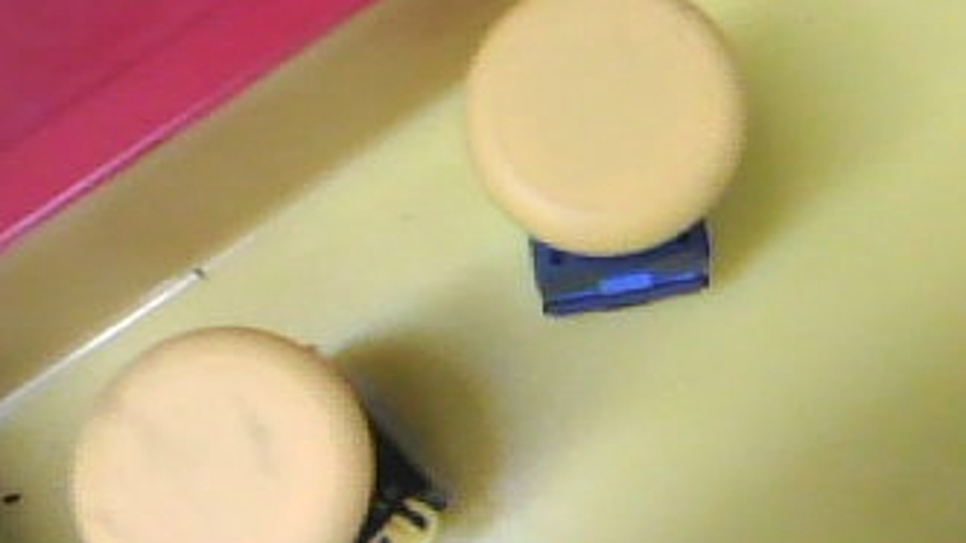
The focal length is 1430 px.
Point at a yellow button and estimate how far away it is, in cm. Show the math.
Pixel: (608, 118)
Endpoints: (468, 115), (742, 115)
Span in pixels = 742 - 468 = 274 px
True span ~ 3.6 cm
Depth = focal length * true span / span in pixels = 1430 * 3.6 / 274 = 18.8 cm
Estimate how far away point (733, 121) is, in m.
0.19
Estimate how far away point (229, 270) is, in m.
0.26
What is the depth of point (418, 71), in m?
0.26
